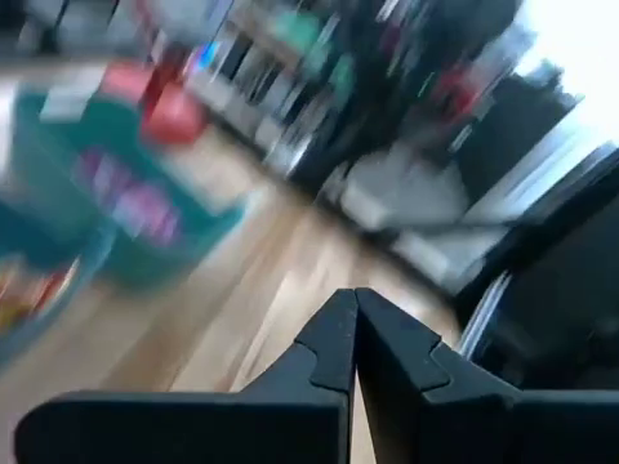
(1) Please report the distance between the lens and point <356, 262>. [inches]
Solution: 26.7 inches
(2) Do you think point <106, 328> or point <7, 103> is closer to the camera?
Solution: point <106, 328>
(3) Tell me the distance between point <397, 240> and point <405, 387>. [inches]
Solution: 28.4 inches
